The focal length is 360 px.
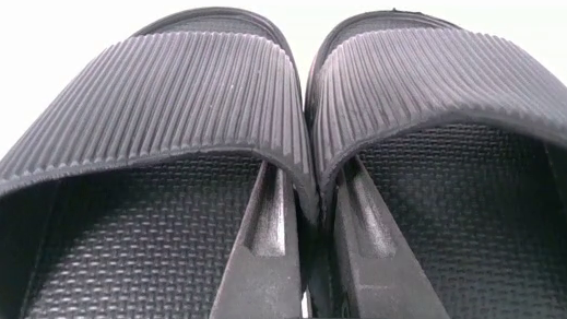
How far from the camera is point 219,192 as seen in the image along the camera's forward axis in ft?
0.375

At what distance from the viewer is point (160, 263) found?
0.336ft

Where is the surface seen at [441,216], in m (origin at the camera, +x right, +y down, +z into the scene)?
(0.049, 0.018, 0.110)

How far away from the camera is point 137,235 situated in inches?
4.23

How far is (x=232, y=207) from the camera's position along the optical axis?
4.41 inches

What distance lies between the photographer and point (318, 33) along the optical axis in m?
0.310

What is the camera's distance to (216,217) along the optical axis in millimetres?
111

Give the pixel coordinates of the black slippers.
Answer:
[199, 123]

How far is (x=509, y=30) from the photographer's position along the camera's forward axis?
261 mm

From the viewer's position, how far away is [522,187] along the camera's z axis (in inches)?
4.39

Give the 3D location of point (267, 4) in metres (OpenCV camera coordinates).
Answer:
(-0.014, -0.132, 0.306)

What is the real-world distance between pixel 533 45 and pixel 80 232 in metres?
0.309
